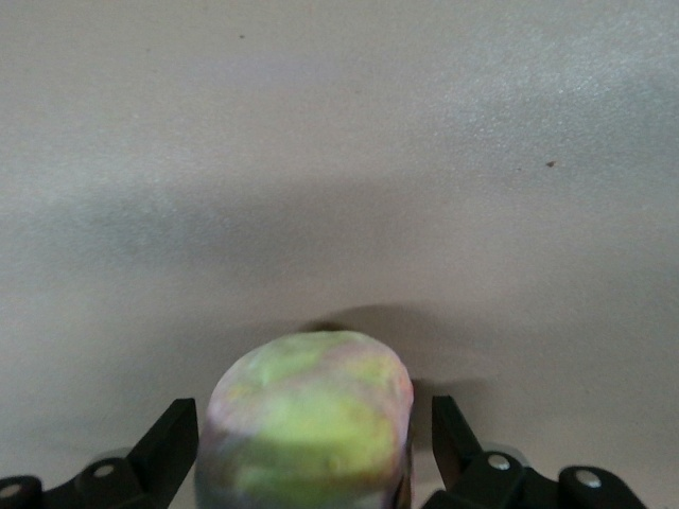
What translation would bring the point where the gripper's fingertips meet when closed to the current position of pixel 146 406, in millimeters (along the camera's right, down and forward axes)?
(-72, 4, 9)

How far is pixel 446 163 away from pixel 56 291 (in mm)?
161

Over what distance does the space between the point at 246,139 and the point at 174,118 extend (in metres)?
0.028

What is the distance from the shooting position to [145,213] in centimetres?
15.5

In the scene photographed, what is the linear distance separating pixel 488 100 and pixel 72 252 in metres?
0.165

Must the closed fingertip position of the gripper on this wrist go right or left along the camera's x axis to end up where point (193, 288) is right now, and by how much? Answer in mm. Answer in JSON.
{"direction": "left", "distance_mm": 47}

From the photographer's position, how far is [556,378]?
0.151m

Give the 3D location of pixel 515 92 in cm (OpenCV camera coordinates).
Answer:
(5.6, -5.3, 13.2)

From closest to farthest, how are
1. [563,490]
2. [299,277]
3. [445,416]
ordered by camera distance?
[563,490]
[445,416]
[299,277]

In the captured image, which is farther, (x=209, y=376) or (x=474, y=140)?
(x=209, y=376)

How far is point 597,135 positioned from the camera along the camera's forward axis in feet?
0.434

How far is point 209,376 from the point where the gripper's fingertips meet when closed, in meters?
0.044

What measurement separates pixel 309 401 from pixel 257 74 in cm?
10.8

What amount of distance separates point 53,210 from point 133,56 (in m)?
0.067

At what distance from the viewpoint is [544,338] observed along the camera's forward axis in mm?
148

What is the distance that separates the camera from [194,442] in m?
0.147

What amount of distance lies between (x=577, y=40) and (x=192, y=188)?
5.43 inches

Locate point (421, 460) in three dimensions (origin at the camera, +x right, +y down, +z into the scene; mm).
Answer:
(32, 82, 164)

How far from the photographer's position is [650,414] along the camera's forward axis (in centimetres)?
15.0

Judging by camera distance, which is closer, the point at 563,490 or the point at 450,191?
the point at 563,490

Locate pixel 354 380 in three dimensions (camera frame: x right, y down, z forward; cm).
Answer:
(0.3, 3.3, 11.1)

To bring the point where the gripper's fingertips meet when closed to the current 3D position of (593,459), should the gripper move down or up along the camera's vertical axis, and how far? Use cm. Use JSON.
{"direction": "down", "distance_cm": 1.8}

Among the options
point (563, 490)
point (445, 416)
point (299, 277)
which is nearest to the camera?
point (563, 490)

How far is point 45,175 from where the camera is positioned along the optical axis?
15.6 cm

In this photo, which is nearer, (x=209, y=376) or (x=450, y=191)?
(x=450, y=191)

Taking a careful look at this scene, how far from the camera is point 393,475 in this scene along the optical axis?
0.330 ft

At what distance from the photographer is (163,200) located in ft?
0.503
